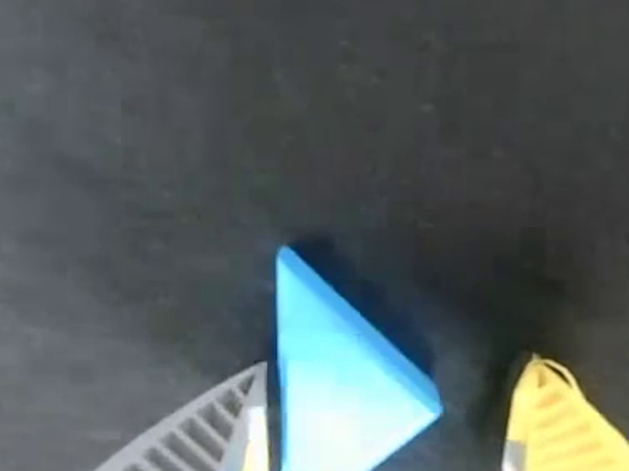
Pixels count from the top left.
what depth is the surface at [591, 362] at 106mm
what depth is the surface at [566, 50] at 89mm
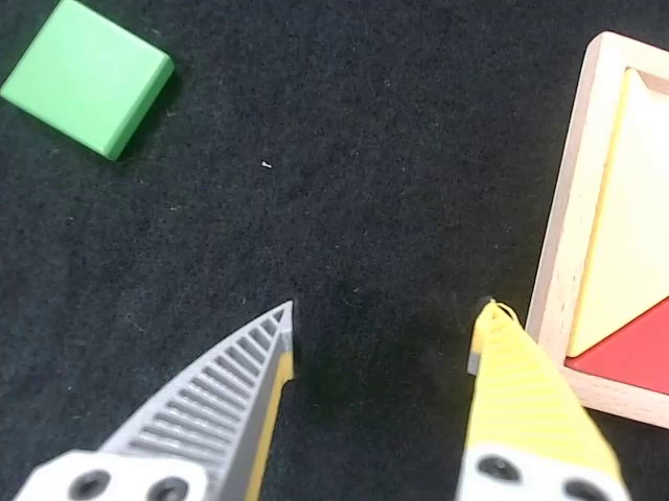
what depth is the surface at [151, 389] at 141mm
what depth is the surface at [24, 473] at 135mm
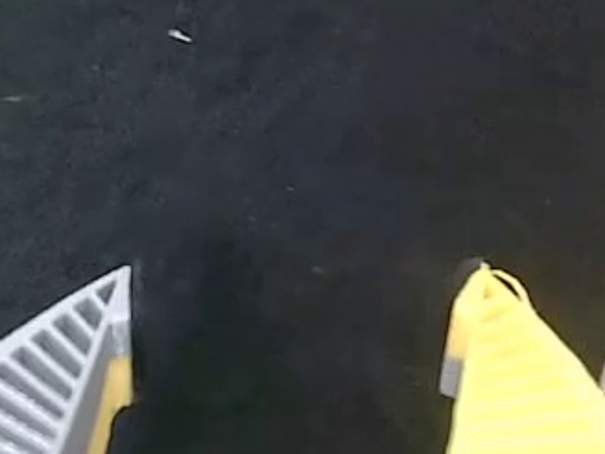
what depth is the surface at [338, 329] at 153mm
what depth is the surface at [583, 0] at 167mm
